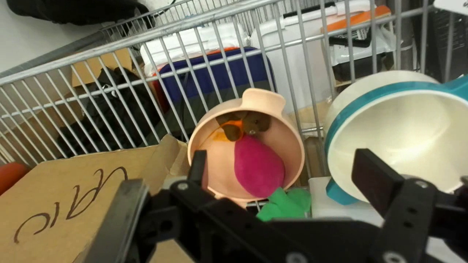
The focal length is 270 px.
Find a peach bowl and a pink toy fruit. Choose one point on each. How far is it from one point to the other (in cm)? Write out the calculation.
Peach bowl: pixel (219, 164), depth ≈ 31.2 cm
Pink toy fruit: pixel (259, 168), depth ≈ 28.8 cm
Difference across the image ≈ 4.4 cm
Depth difference = 31.2 − 28.8 = 2.4 cm
Straight-line distance = √(difference across the image² + depth difference²) = √(4.4² + 2.4²) = 5.0 cm
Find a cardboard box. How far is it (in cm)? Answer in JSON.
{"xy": [88, 197], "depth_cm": 29.0}
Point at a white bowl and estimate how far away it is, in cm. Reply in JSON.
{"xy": [395, 124], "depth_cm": 26.9}
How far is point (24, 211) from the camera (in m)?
0.30
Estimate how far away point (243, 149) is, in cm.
29.3
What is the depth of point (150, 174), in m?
0.28
